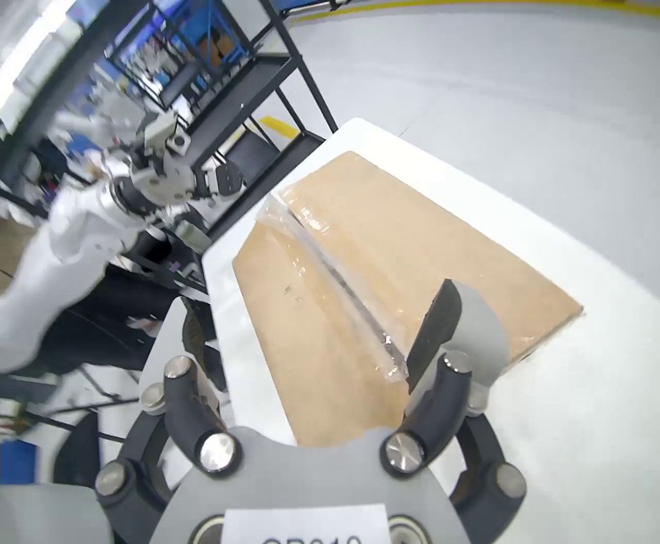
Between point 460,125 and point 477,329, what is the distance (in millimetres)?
1503

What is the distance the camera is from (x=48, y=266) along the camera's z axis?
33.6cm

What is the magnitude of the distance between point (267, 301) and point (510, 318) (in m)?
0.24

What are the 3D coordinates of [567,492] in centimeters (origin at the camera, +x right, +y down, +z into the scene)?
(24.5, 22.2, 21.3)

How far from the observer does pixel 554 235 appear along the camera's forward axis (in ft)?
1.03

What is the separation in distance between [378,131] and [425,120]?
101.7cm

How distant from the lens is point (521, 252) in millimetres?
328

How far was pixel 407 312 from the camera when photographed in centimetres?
20.6

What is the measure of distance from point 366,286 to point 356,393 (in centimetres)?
9.2

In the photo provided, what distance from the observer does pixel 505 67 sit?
1227 millimetres

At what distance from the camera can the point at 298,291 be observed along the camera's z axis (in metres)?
0.28

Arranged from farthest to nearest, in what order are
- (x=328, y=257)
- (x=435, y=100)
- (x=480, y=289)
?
(x=435, y=100), (x=328, y=257), (x=480, y=289)

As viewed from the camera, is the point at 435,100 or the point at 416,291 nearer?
the point at 416,291

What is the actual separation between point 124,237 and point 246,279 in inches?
8.17

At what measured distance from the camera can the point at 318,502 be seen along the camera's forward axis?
0.05 m

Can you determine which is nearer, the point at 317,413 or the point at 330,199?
the point at 317,413

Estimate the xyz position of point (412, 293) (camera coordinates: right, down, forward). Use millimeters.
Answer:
(77, 22, 211)

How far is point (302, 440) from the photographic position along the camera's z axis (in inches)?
8.55

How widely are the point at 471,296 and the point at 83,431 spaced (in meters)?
1.34

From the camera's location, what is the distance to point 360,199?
286 mm

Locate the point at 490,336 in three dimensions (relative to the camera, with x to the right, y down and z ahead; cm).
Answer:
(5.3, 2.1, 7.6)

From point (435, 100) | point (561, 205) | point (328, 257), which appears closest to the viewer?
point (328, 257)

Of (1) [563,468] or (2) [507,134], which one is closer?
(1) [563,468]
